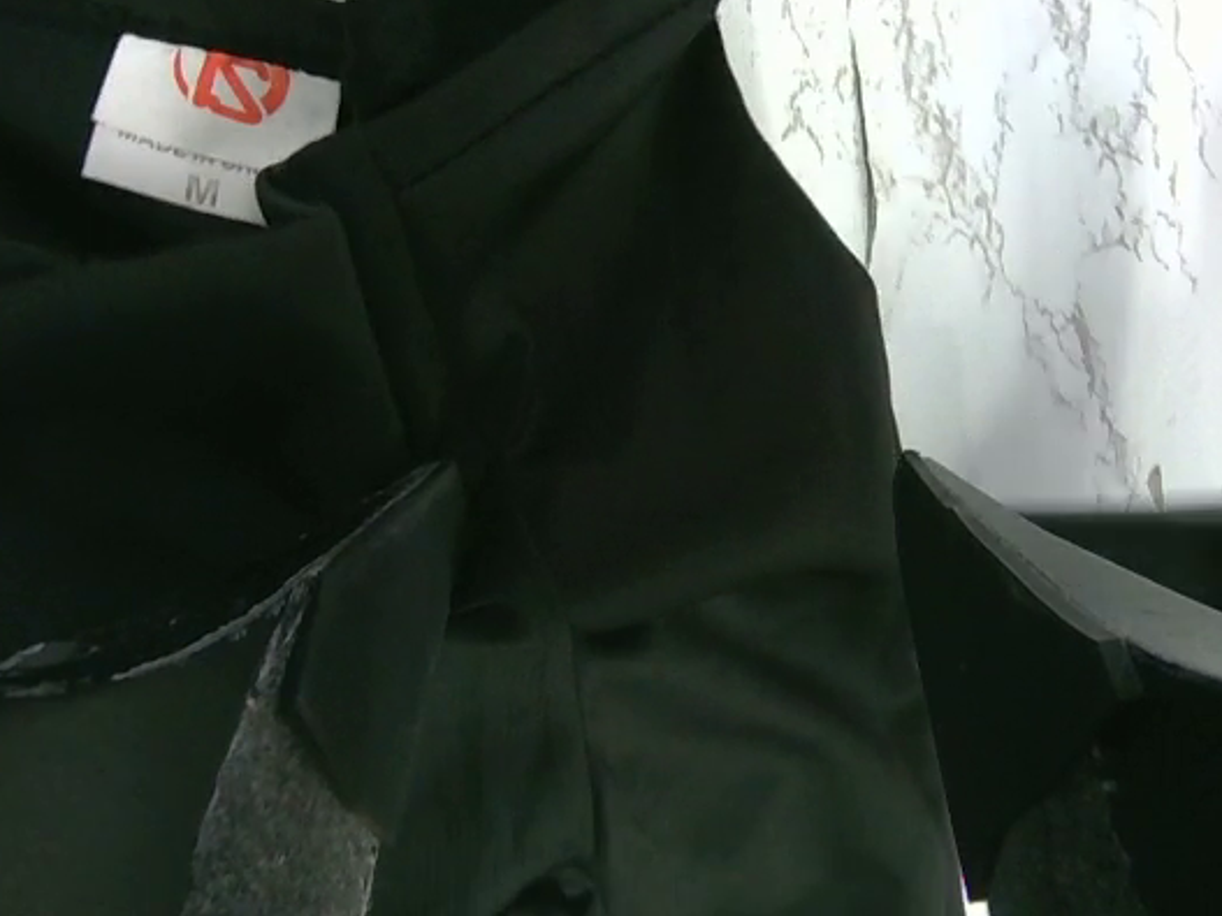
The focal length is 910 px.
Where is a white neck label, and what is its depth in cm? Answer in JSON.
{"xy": [188, 119], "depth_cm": 13.2}
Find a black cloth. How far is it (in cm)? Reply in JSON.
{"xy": [543, 272], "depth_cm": 15.8}
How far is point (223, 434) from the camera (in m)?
0.134
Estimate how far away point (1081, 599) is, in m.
0.088
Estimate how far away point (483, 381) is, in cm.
15.4
